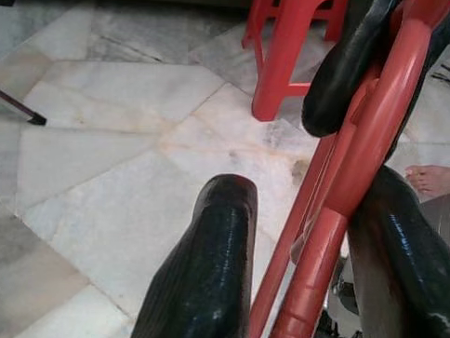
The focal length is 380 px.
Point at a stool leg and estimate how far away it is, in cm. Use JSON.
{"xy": [297, 6], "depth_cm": 78.7}
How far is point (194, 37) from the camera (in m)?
1.174
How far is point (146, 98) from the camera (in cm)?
102.6
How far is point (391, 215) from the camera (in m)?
0.072
